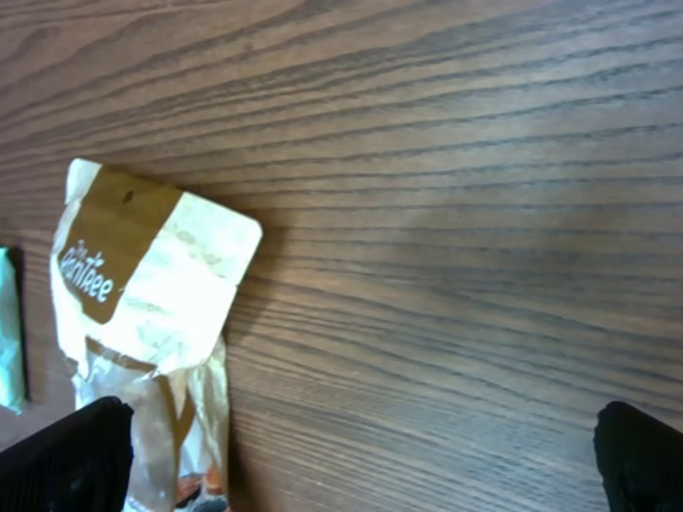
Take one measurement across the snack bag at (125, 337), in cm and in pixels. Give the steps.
True size ≈ 9.1 cm
Opposite edges: (57, 329), (224, 350)
Apparent size = √((224 - 57)² + (350 - 329)²) = 168 px
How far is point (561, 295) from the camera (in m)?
0.18
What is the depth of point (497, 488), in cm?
20.3
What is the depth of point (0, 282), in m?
0.29
